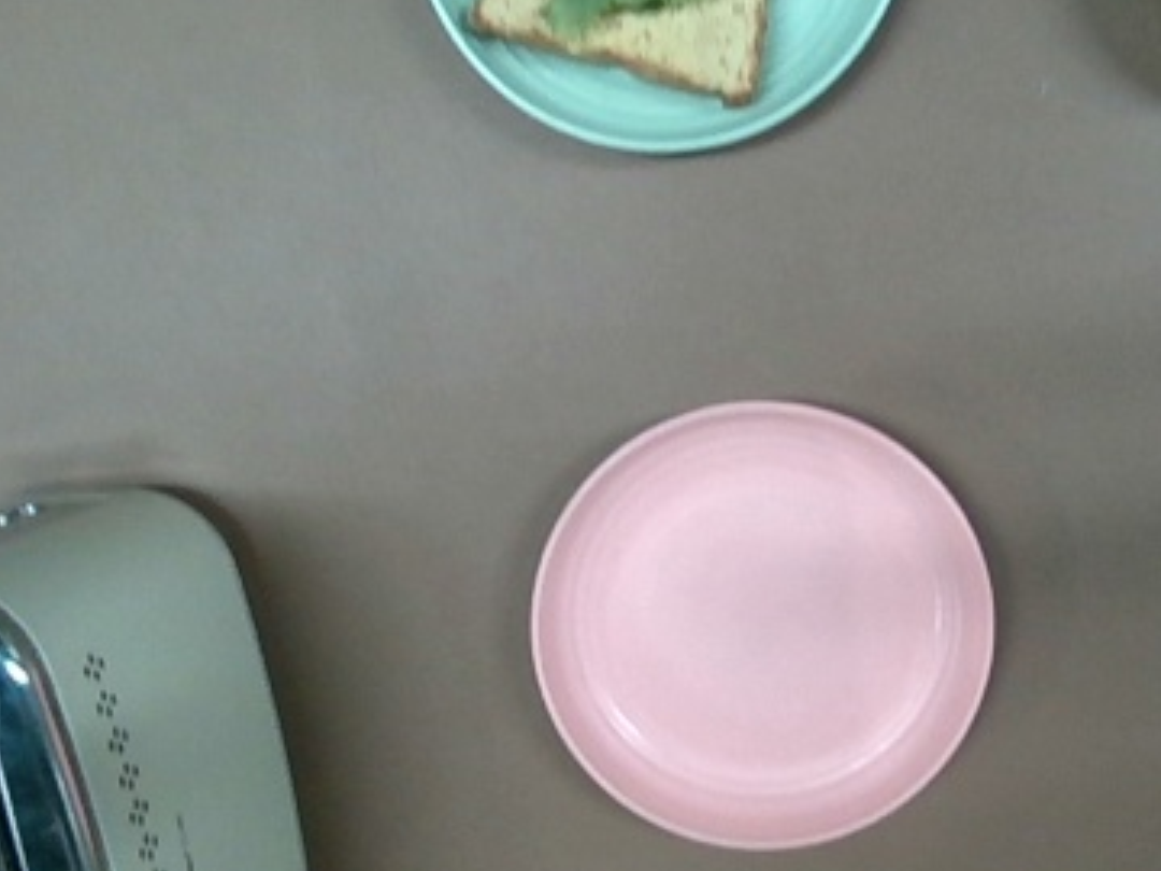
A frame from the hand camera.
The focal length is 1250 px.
How wide is the pink plate from the gripper's point of view?

around 20 cm

Kindly provide the distance between the pink plate at pixel [762, 624] and the toaster at pixel [20, 766].

around 29 cm

